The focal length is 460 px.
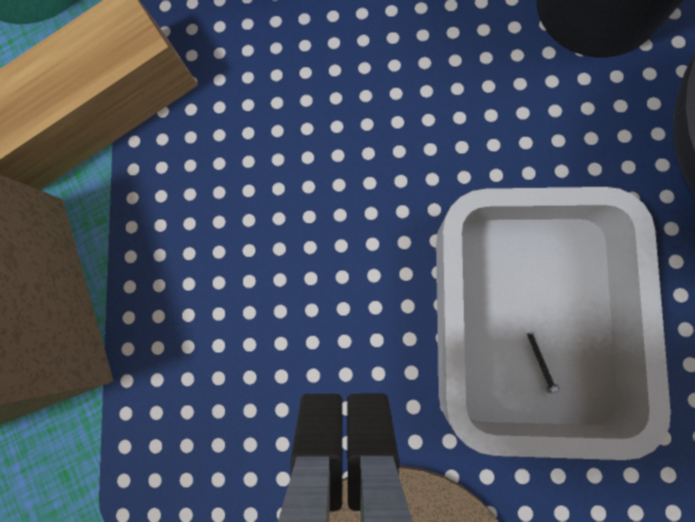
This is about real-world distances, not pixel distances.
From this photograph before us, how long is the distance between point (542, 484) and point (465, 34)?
206 mm

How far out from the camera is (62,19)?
0.242 m

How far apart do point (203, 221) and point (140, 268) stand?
3.7 centimetres

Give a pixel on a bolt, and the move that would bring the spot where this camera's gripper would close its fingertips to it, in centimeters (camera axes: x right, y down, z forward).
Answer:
(542, 364), offset (8.2, 0.6, 8.0)

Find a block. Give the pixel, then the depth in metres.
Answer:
(85,90), 0.199 metres

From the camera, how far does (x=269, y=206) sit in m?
0.218

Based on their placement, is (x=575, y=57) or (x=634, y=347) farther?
(x=575, y=57)

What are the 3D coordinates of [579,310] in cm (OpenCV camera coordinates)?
(9.9, 2.1, 19.6)

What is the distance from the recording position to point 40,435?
212 mm

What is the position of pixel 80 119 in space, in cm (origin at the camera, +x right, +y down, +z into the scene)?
(-11.9, -6.3, 20.5)

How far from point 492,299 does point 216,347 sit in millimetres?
126

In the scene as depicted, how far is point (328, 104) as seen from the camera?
0.729 ft

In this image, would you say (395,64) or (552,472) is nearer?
(552,472)

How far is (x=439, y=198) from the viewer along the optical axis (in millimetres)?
211

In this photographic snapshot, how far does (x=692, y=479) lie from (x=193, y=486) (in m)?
0.209

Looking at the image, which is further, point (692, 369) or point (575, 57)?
point (575, 57)

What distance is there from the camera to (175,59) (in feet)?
0.677

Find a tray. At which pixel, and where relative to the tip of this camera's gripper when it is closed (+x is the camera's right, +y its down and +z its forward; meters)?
(575,317), offset (0.098, -0.014, 0.085)

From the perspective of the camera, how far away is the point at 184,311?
8.42 inches

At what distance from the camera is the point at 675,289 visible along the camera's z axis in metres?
0.197
